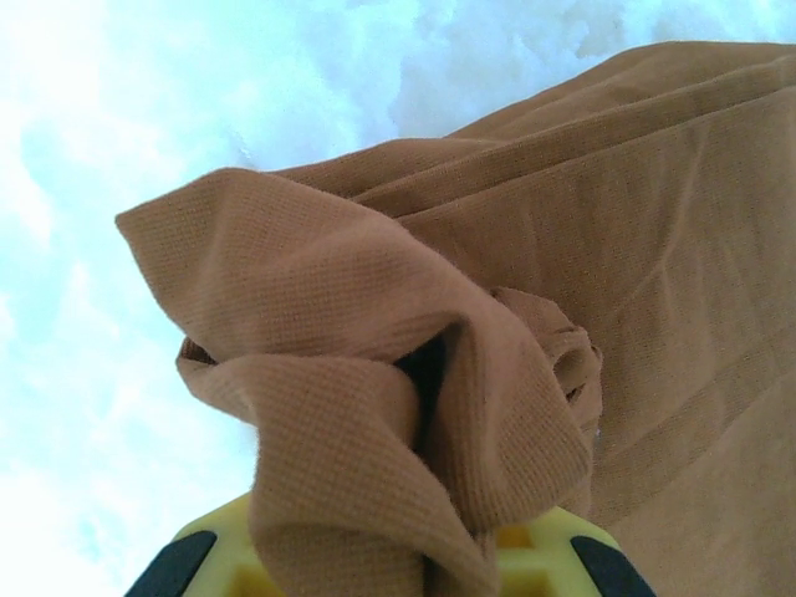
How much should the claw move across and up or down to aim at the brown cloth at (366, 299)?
0.2 inches left / 1.6 inches up.
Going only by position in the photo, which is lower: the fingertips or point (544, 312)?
The fingertips.
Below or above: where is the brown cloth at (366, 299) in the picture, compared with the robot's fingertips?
Above.
